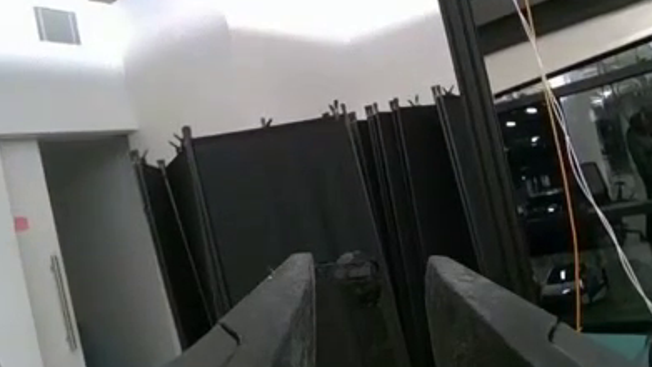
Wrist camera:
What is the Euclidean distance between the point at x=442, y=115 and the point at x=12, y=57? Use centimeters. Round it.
247 cm

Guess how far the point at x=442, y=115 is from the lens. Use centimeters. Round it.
303 cm

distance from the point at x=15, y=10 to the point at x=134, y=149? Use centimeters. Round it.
104 cm

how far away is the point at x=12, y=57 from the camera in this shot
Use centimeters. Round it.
307 cm

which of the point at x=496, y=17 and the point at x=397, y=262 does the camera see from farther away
the point at x=496, y=17

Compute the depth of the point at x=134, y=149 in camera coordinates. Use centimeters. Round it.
352 cm

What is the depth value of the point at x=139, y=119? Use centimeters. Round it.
348 cm

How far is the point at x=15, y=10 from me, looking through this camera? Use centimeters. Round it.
314 cm

